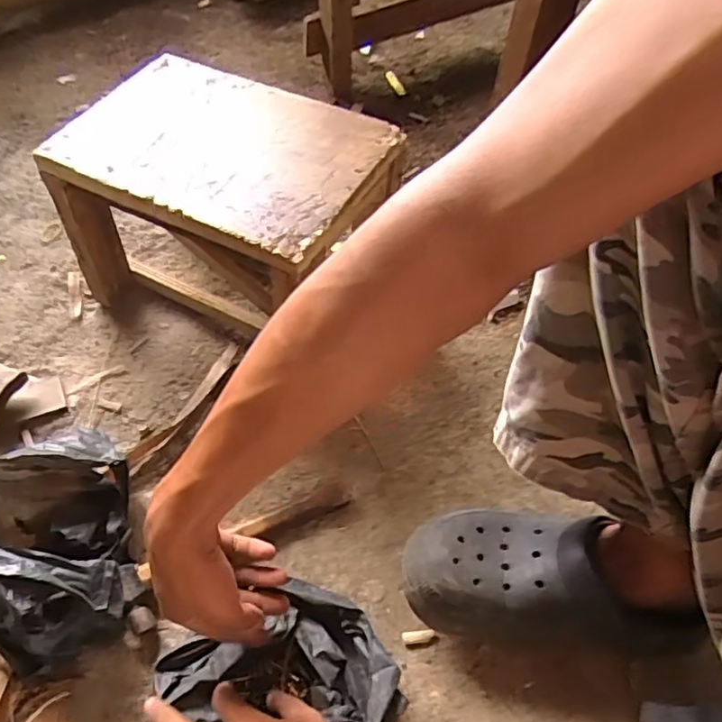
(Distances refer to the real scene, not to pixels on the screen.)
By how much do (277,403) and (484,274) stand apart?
120 millimetres

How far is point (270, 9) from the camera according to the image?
1.219 m

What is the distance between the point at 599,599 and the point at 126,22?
3.845 ft

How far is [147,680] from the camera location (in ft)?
1.623

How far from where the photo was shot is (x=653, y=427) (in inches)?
15.88

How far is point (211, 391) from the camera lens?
690mm

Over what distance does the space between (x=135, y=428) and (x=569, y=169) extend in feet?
1.856

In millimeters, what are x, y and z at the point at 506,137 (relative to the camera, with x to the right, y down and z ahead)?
(57, -89, 262)

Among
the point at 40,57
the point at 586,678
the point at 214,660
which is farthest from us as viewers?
the point at 40,57

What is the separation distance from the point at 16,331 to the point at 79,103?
50.7cm

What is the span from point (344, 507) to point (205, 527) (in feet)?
0.858

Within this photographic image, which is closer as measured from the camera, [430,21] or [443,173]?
[443,173]

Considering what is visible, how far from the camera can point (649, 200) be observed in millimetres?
247

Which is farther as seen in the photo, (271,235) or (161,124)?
(161,124)

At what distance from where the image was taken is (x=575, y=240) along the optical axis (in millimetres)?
262

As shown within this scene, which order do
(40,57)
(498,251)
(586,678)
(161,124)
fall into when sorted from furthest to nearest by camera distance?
(40,57) → (161,124) → (586,678) → (498,251)

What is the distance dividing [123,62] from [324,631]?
105.4 centimetres

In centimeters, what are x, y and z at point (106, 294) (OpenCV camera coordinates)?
(-33.1, -8.5, 75.9)

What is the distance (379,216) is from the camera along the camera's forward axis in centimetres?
28.7

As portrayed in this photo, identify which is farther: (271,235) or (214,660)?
(271,235)

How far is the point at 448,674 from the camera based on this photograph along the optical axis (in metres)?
0.521

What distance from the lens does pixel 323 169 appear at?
1.984ft

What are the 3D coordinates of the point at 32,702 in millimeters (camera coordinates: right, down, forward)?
(-289, 301, 470)
